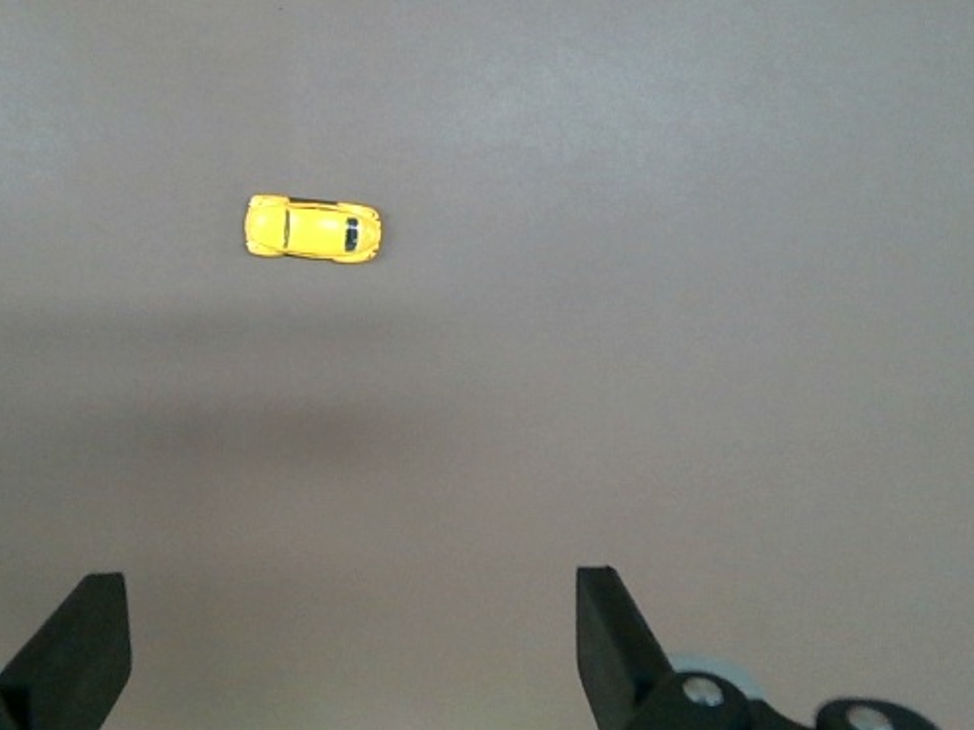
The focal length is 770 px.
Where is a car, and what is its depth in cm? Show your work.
Location: (316, 229)
Opposite edges: (243, 223), (382, 235)
Size in pixels = √((382 - 243)² + (235 - 223)²) = 140 px
Real size ≈ 10.9 cm
Depth = focal length · real size / size in pixels = 770 · 10.9 / 140 = 60.0 cm
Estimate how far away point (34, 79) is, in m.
0.615
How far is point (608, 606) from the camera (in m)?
0.131
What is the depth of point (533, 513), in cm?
64.0
